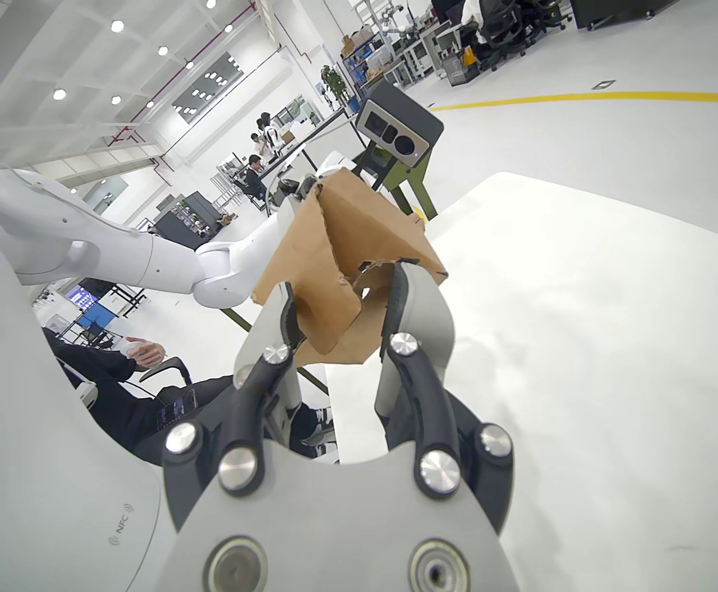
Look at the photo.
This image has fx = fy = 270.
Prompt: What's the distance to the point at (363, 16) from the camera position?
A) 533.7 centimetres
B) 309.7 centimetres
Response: A) 533.7 centimetres

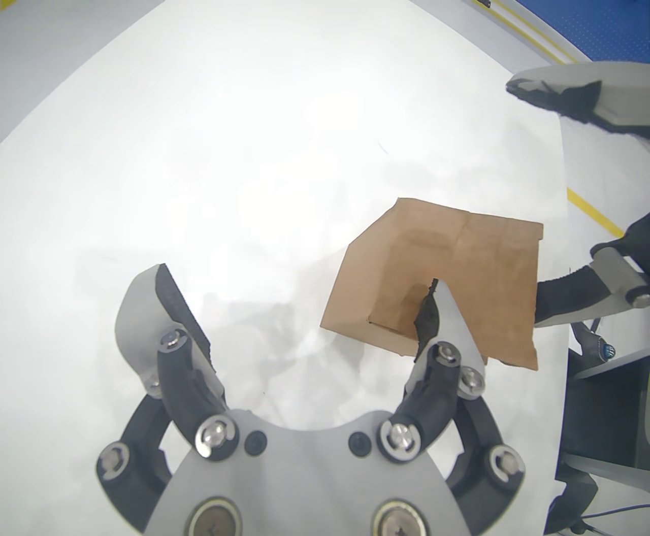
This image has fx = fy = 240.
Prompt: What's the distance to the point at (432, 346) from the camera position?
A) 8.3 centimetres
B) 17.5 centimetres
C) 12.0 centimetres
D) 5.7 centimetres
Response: A) 8.3 centimetres

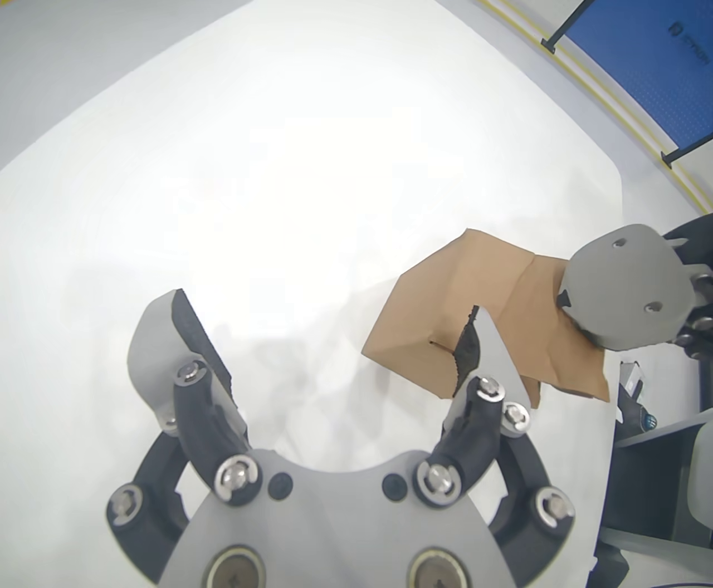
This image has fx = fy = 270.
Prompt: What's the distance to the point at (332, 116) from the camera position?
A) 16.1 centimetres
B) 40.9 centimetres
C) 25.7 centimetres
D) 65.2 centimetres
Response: C) 25.7 centimetres

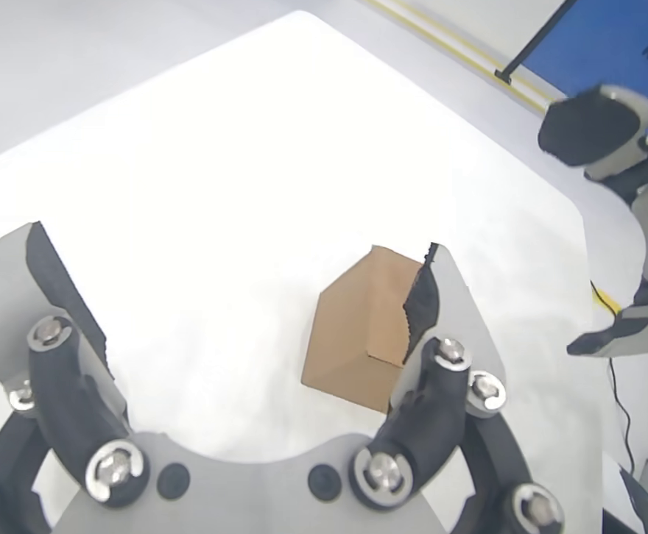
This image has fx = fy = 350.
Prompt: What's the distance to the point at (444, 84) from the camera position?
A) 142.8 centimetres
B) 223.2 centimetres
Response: B) 223.2 centimetres

